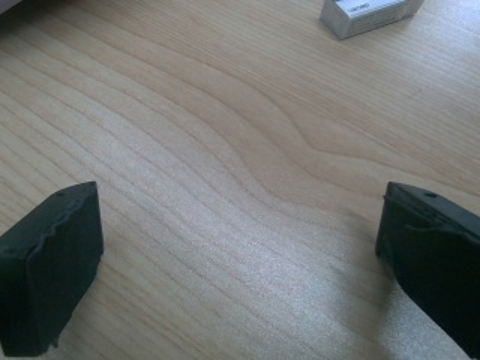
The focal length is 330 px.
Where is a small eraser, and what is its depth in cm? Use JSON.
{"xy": [351, 17], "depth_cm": 13.4}
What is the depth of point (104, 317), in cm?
9.1
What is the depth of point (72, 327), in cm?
8.9
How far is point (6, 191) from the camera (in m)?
0.11
